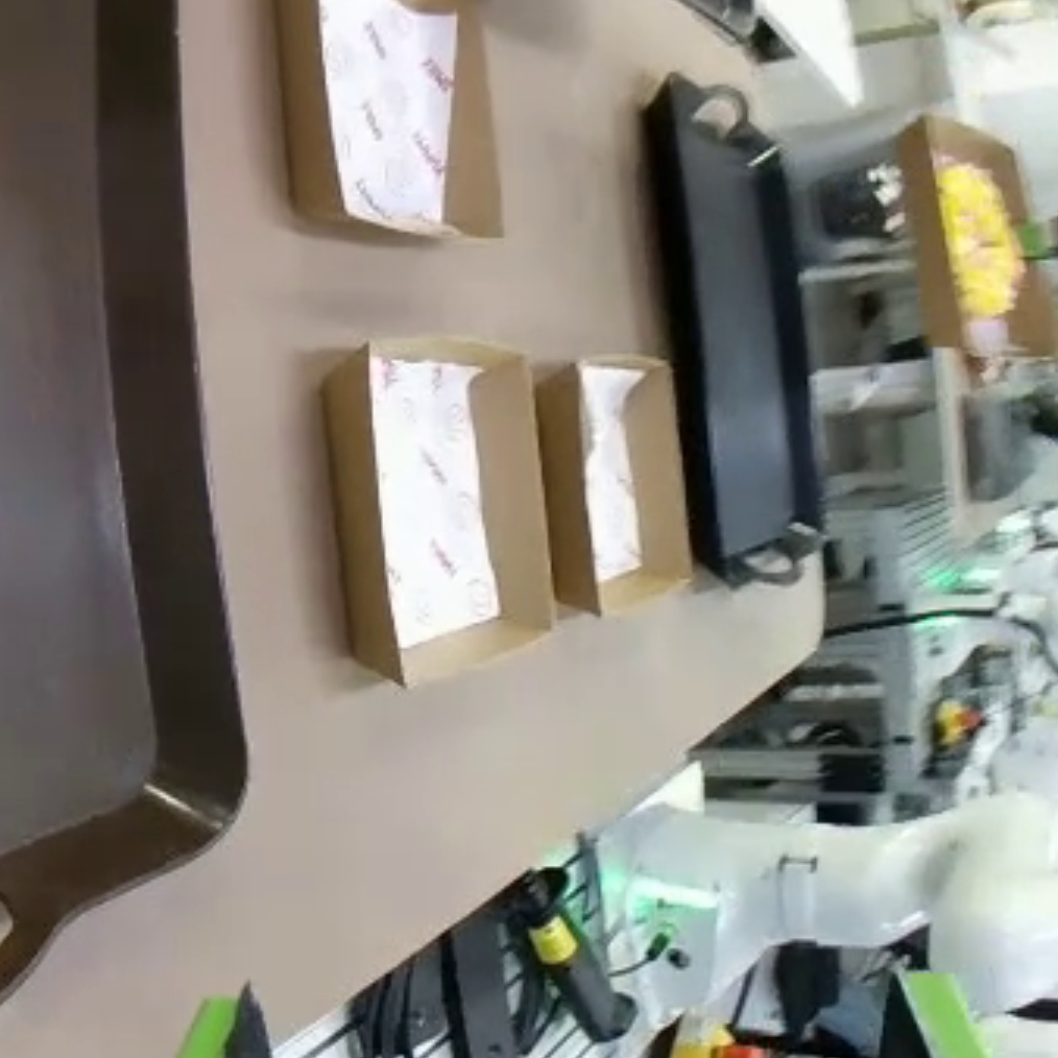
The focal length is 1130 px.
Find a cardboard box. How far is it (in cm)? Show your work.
Position in the image: (590, 583)
Endpoints: (601, 356), (626, 606)
Apparent size = sqrt((626 - 601)**2 + (606 - 356)**2) = 251 px
Real size ~ 15.2 cm
Distance = focal length * real size / apparent size = 1130 * 15.2 / 251 = 68.4 cm
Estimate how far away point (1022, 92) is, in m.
3.77
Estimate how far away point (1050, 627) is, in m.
2.48
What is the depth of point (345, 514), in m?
0.47
